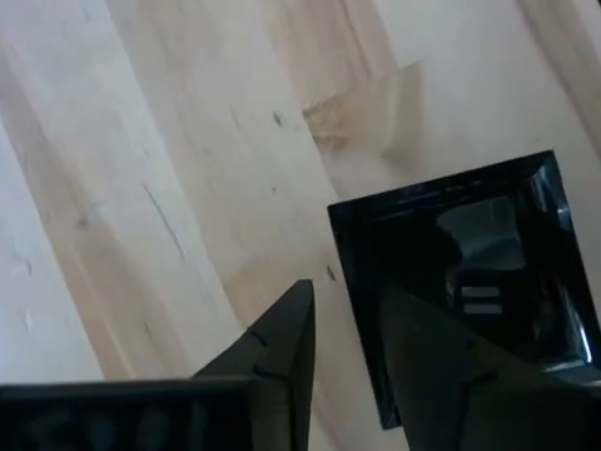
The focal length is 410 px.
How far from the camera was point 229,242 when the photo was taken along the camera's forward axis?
4.98 inches

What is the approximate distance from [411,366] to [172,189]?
0.088 m

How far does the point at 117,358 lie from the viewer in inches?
5.05

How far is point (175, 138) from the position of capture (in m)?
0.128

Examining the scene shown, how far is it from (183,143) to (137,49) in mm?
34

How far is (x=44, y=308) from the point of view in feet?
0.427

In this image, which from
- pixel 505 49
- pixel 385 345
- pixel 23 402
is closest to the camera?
pixel 23 402

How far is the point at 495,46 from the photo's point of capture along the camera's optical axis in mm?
122

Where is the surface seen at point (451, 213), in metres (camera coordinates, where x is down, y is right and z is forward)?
(-0.003, 0.041, 0.109)

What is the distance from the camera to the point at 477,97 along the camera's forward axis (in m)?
0.122

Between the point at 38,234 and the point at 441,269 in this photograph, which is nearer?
the point at 441,269

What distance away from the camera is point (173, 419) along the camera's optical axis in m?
0.036

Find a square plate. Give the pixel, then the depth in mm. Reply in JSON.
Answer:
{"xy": [475, 276], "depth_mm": 109}

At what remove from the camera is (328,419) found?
4.85 inches

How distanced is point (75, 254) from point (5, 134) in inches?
1.77

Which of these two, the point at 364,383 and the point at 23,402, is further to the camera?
the point at 364,383

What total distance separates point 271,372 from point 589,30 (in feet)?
0.450

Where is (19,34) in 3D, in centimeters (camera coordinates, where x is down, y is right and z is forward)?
(-6.1, -9.0, 13.3)
